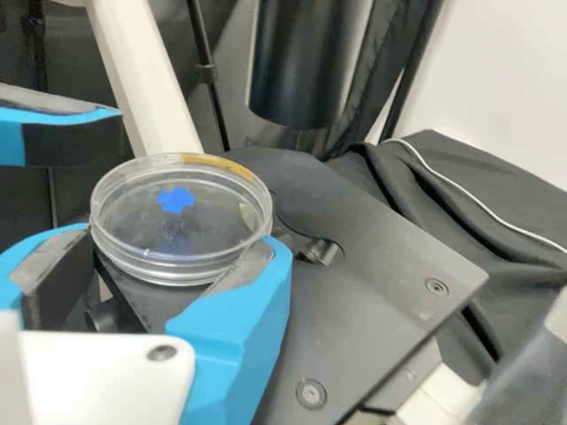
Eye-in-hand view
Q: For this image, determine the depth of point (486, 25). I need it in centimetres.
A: 79 cm
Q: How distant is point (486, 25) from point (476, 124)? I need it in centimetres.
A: 20 cm
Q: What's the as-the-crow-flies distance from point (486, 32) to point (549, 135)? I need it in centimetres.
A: 24 cm
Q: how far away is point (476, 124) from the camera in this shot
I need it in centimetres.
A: 87 cm
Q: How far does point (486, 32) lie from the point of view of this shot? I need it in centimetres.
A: 79 cm
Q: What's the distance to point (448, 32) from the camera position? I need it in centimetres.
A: 84 cm
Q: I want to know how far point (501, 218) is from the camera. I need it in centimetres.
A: 57 cm
